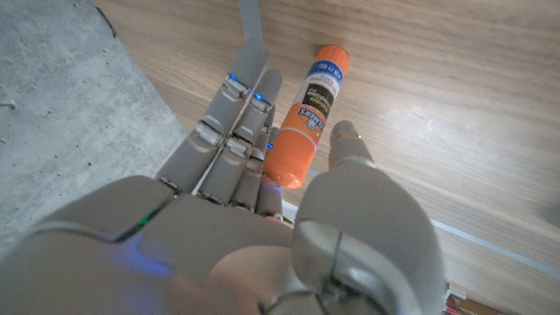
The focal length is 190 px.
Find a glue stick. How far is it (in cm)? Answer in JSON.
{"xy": [289, 158], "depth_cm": 11.0}
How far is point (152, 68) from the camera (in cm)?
29.2
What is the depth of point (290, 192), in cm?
48.2
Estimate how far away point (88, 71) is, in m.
0.253
